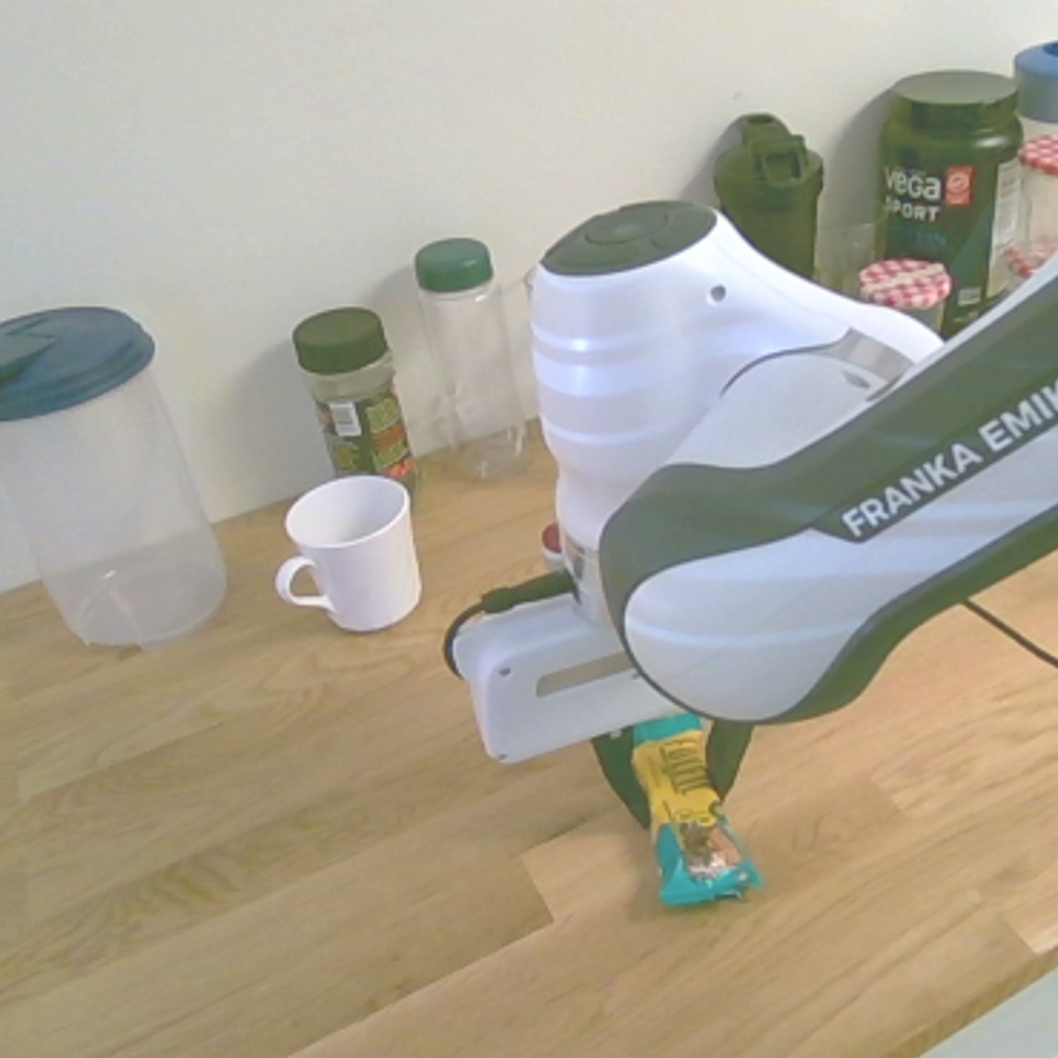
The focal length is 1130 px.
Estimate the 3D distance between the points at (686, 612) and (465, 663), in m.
0.204
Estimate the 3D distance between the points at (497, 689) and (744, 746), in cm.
16.3
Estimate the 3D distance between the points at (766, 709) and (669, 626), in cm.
4.3
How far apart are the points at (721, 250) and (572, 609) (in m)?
0.189
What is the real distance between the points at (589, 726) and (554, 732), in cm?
1.7
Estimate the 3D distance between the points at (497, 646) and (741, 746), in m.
0.172
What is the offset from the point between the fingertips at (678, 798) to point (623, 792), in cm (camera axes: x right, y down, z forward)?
-2.9, -1.2, -3.9
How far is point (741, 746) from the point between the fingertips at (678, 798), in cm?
5.5
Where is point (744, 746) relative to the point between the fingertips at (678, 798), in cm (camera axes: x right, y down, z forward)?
3.6, -3.4, -2.4
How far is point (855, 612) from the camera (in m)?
0.332
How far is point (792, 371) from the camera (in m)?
0.399
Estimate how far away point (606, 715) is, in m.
0.553
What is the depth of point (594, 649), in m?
0.525
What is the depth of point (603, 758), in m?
0.583
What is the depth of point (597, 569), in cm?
48.5
